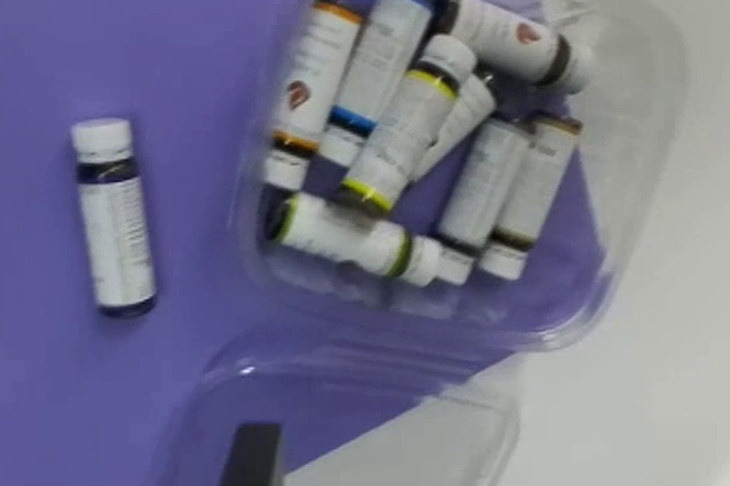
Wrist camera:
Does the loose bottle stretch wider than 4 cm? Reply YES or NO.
NO
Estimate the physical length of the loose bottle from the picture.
Best guess, 7.7 cm.
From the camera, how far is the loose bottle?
Its depth is about 38.2 cm.
